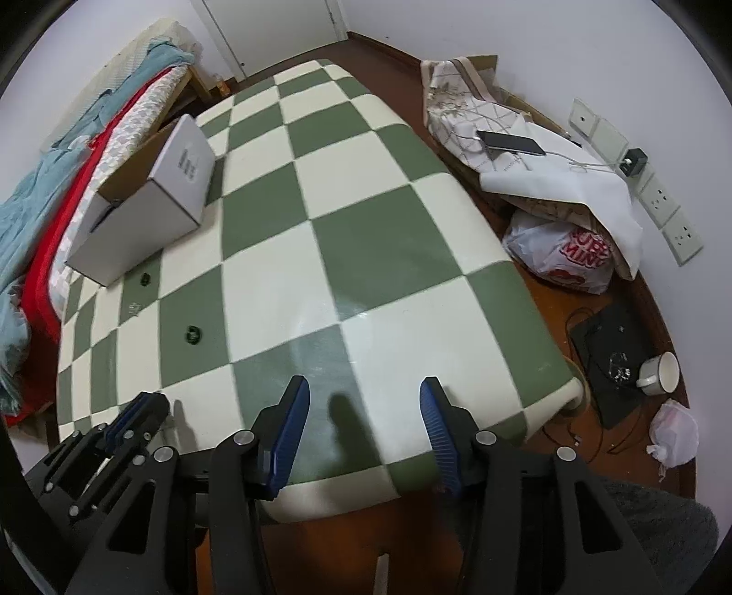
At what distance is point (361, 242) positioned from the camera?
172 millimetres

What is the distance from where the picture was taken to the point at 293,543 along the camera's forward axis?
0.472 metres

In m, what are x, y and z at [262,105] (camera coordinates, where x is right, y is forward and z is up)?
(-0.136, 0.286, 0.274)

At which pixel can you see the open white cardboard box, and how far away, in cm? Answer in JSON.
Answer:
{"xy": [151, 206], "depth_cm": 17.3}

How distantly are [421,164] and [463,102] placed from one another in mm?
606

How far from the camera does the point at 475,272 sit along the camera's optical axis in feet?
0.492

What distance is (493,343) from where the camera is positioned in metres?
0.135

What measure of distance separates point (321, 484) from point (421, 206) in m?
0.176

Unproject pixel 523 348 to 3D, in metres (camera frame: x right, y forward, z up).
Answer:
(0.083, 0.130, -0.020)

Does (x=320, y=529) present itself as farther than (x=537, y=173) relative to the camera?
Yes

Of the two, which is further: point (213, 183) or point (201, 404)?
point (213, 183)

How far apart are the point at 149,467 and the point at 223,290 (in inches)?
5.76

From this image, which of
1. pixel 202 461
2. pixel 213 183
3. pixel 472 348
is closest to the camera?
pixel 202 461

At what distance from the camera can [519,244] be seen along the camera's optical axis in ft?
1.777

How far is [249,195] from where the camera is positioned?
21.3cm

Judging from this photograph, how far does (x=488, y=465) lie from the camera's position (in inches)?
2.43

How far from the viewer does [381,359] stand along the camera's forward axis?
144mm

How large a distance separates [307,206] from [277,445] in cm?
16.6
